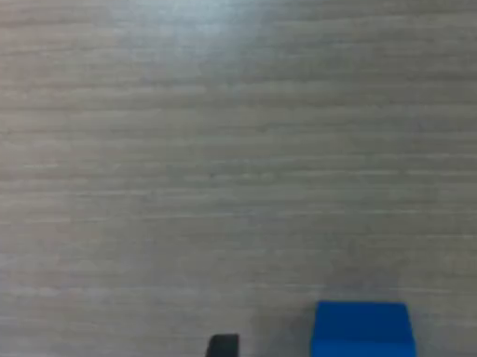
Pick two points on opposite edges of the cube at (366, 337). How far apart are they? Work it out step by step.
Physical size ≈ 2.5 cm
Endpoints: (312, 337), (413, 337)
Size in the image = 413 - 312 = 101 px
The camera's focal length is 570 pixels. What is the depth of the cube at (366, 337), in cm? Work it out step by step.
Depth = focal length · physical size / size in the image = 570 · 2.5 / 101 = 14.1 cm
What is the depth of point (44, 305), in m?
0.177
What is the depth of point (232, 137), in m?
0.163
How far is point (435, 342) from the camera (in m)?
0.163
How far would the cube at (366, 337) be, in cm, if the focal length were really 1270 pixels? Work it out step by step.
Depth = focal length · physical size / size in the image = 1270 · 2.5 / 101 = 31.4 cm
